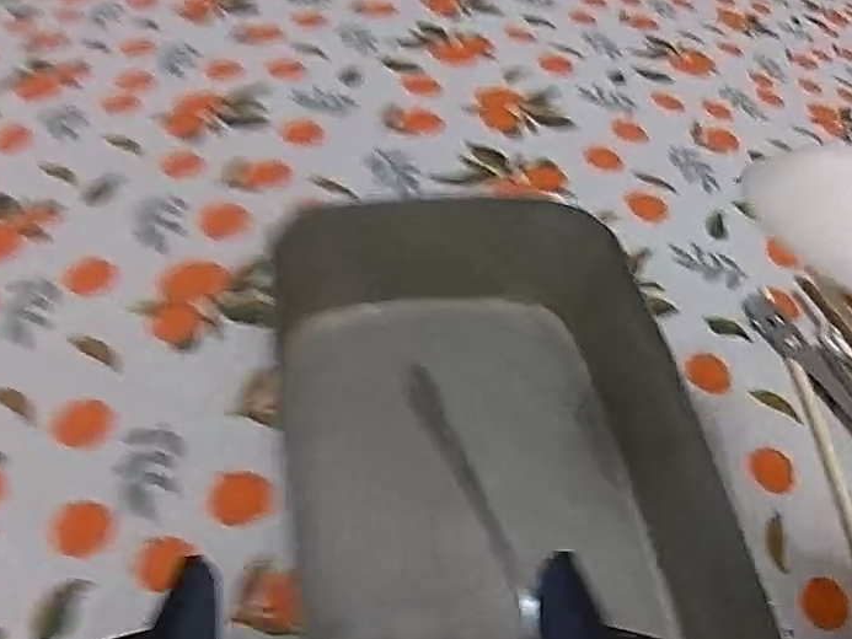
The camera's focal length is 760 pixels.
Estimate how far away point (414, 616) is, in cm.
22.4
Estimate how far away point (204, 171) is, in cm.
34.7
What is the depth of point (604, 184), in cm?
36.1
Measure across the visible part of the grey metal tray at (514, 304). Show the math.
Real size: about 13.2 cm
Edge pixels: (296, 561), (719, 476)
Size in the image = sqrt((719 - 296)^2 + (561 - 476)^2) = 431 px
